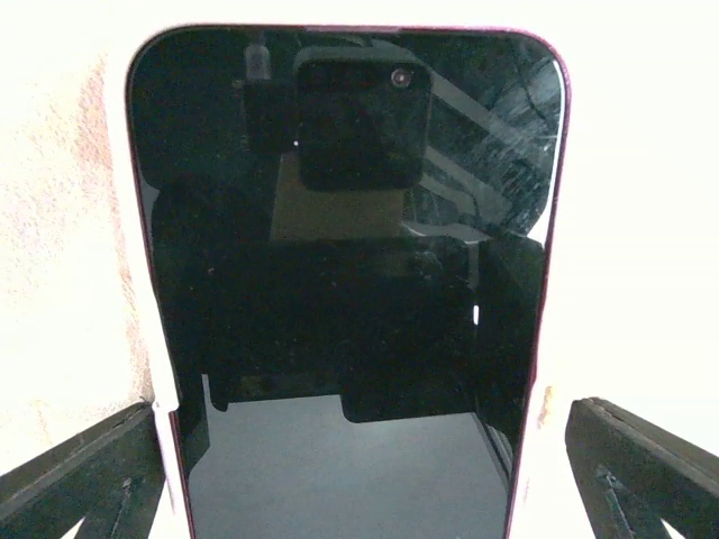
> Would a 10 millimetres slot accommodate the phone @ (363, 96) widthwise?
Nope.
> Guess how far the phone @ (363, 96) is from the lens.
7.7 centimetres.
